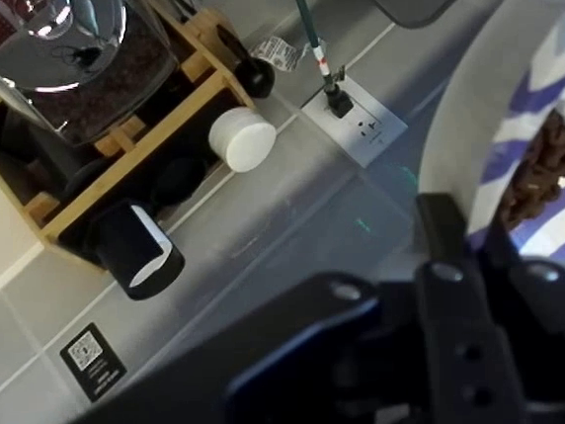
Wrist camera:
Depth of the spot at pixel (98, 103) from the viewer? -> roughly 672 mm
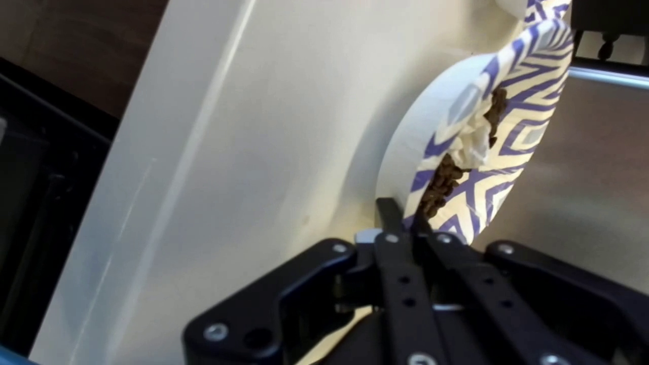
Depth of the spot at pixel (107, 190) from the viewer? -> roughly 120 mm
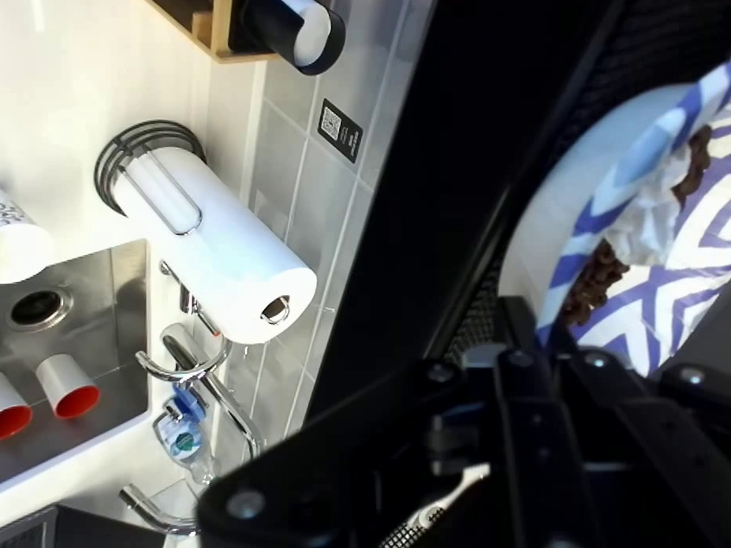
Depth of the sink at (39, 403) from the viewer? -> roughly 1345 mm
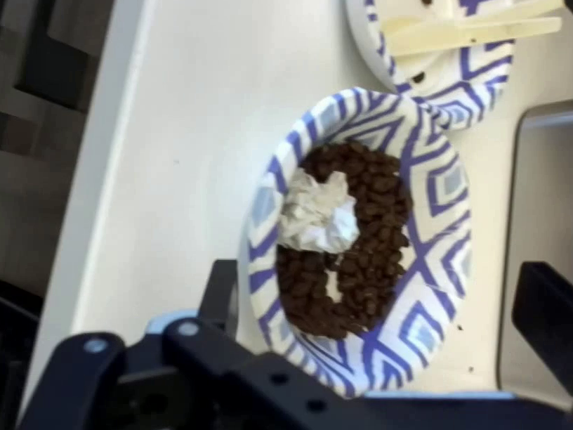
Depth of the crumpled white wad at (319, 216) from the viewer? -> roughly 249 mm
